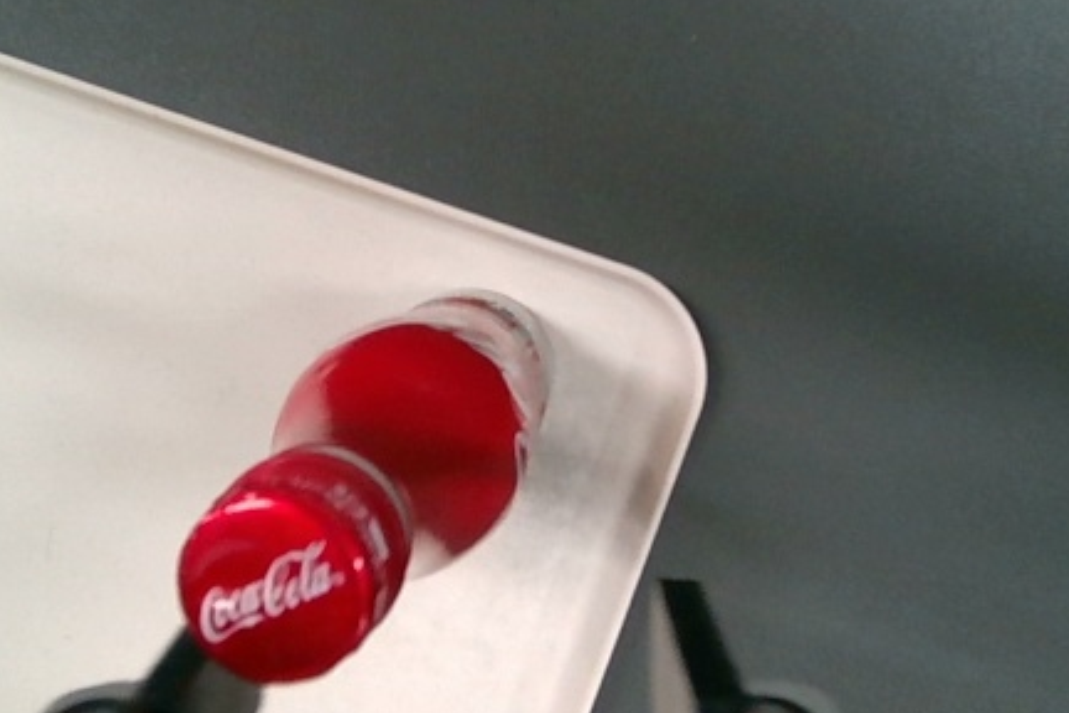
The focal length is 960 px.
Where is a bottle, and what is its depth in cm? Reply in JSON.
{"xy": [407, 427], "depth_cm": 18.3}
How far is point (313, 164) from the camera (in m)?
0.310
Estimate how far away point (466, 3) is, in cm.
30.6
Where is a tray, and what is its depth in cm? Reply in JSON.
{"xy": [16, 303], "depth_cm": 32.0}
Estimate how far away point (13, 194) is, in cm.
31.9
